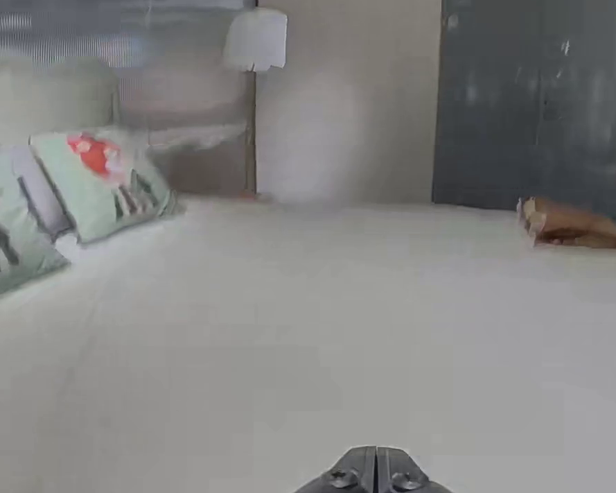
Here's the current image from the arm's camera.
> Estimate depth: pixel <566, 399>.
0.34 metres
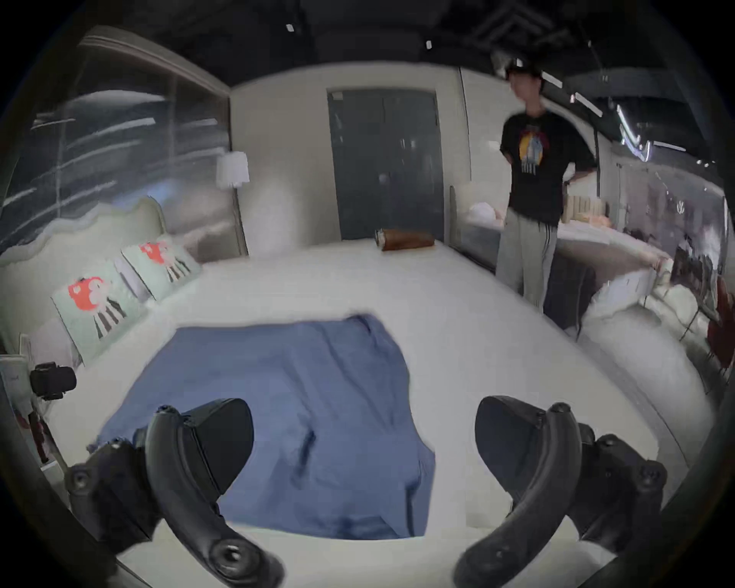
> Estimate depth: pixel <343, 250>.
1.16 metres
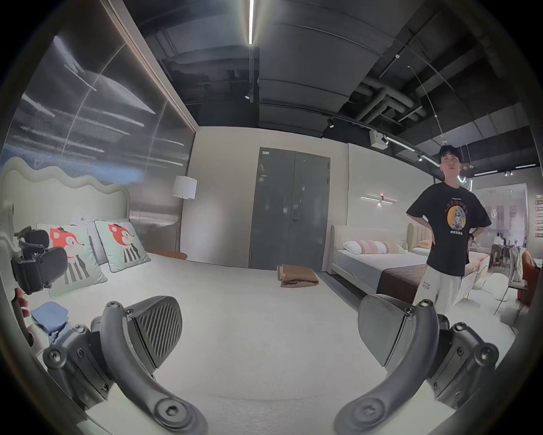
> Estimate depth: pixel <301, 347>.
0.44 metres
